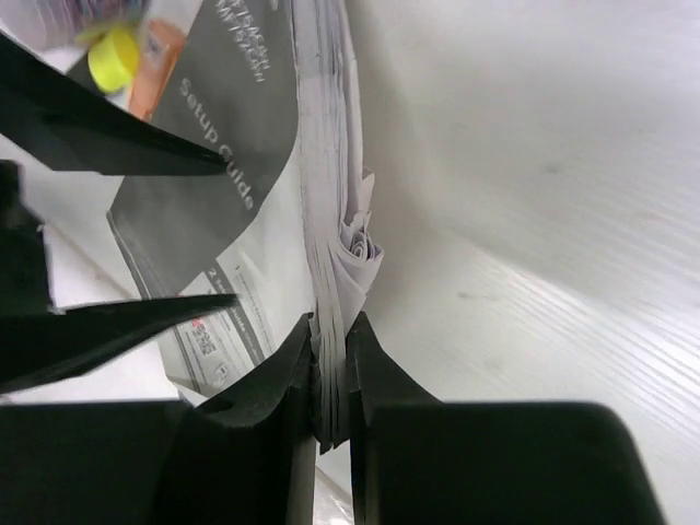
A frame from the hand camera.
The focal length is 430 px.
[request] How far away from the viewer does the point at (509, 272) sit? Use m. No need to be exact. Tell me briefly.
[reply] That's 0.17 meters.
[request] How far away from the viewer does the point at (334, 182) sit? Use m. No need to be exact. Tell me briefly.
[reply] That's 0.12 meters.
[request] How far away from the viewer does the point at (548, 312) sit? Use m. No need to be exact. Tell me briefly.
[reply] That's 0.16 meters.
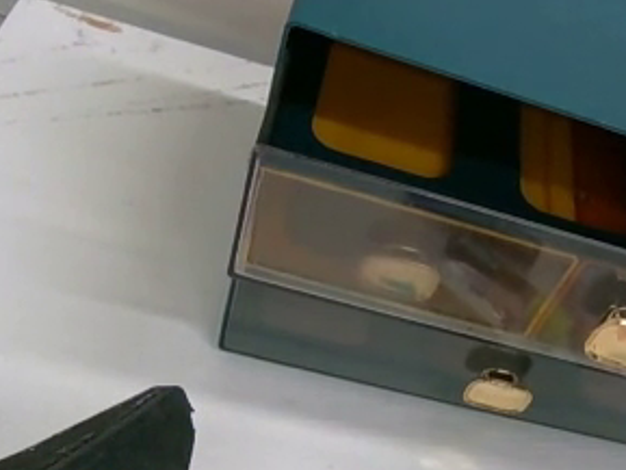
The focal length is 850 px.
[request] How far away from the viewer does the point at (419, 425) sit? Use m. No need to be exact. Tell me briefly.
[reply] That's 0.50 meters.
[request] How far away from the viewer does the point at (76, 1) sit? Use m. No need to be exact. Tell me briefly.
[reply] That's 0.71 meters.
[request] How far away from the viewer does the point at (520, 118) sit? Use m. No need to be exact. Tell me briefly.
[reply] That's 0.46 meters.
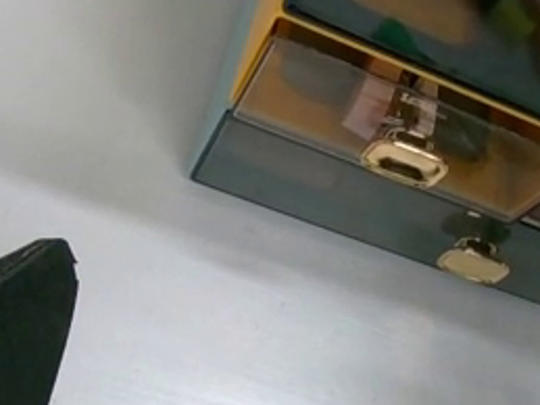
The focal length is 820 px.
[request] How far away from the viewer does the point at (178, 230) sit? Use m. No need to be exact. Tell me briefly.
[reply] That's 0.45 meters.
[request] How far away from the viewer does the point at (240, 274) sit? Use m. No need to be exact. Tell me briefly.
[reply] That's 0.45 meters.
[request] How far away from the viewer does the point at (297, 293) sit? Use m. No need to be exact. Tell me briefly.
[reply] That's 0.45 meters.
